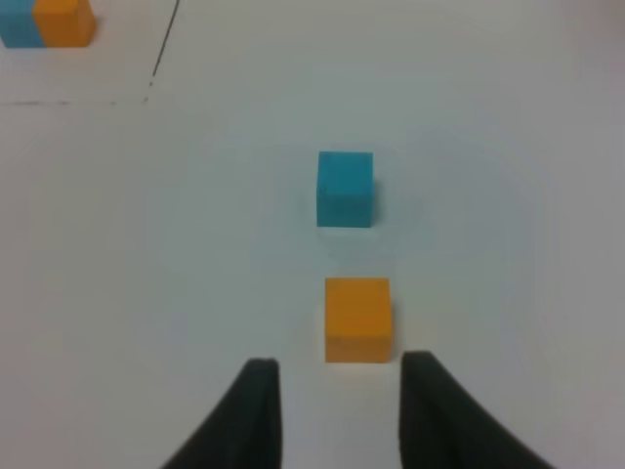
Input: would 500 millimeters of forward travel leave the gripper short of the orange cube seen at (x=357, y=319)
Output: no
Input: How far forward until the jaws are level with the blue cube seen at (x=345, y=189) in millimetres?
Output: roughly 289 millimeters
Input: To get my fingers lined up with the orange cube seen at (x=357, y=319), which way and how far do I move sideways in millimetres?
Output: right: 29 millimeters
